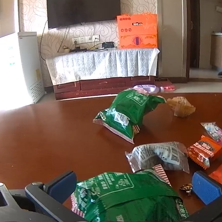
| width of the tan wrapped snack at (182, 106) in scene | 4.3 cm. |
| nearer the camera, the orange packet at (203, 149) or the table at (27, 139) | The orange packet. |
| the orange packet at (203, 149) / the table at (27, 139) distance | 37.0 cm. |
